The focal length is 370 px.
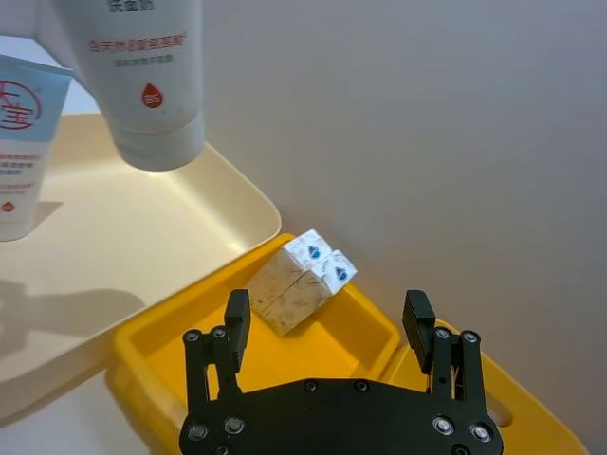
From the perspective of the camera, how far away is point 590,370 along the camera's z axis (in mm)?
338

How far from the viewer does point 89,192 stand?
439mm

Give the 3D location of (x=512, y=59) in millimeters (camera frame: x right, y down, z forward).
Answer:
(169, -138, 301)

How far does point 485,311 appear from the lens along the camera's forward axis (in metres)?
0.371

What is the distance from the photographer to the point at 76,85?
22.78 inches

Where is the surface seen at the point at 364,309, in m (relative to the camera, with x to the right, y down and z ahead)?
(0.067, 0.093, 0.424)

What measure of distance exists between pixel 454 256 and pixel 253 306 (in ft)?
0.730

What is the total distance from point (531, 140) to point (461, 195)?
73 millimetres

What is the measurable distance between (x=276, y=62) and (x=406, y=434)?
39.5 cm

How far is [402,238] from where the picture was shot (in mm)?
394

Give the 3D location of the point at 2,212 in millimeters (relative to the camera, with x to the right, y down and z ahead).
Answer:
(-267, -13, 326)

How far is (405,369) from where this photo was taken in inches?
16.82

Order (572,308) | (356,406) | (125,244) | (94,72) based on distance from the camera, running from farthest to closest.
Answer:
(125,244) > (572,308) > (94,72) > (356,406)

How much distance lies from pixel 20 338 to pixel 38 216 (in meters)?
0.141

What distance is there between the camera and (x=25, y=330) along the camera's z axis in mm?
306

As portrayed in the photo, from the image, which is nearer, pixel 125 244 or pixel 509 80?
pixel 509 80

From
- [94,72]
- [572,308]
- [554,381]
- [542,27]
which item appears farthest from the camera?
[554,381]

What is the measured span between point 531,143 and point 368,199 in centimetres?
15.7

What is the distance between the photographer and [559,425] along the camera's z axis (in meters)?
0.362

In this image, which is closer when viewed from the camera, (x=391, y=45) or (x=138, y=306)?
(x=391, y=45)

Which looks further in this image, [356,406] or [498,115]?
[498,115]

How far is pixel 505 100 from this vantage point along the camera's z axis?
312mm

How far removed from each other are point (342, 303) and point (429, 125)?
0.217 meters
